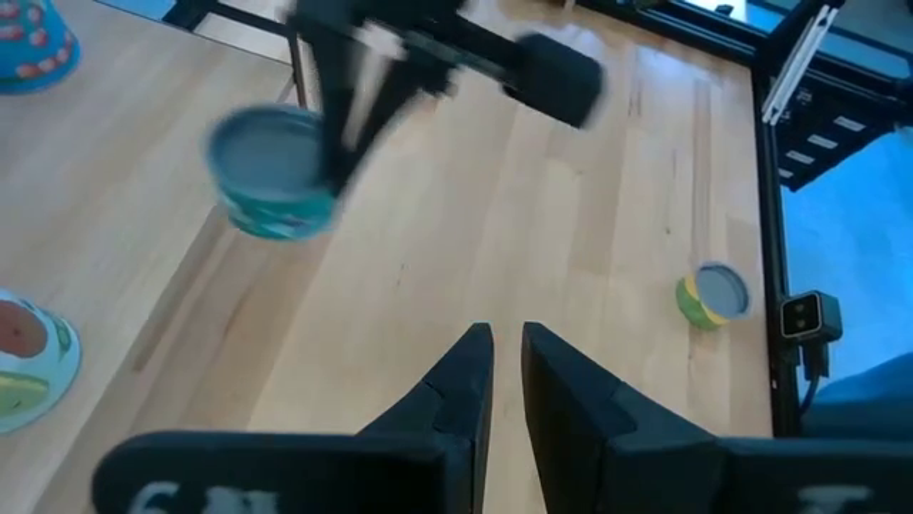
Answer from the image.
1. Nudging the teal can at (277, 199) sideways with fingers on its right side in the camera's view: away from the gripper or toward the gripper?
Away from the gripper
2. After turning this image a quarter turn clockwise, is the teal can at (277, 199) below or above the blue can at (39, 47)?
Below
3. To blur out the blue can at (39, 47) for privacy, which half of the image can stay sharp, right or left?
Right
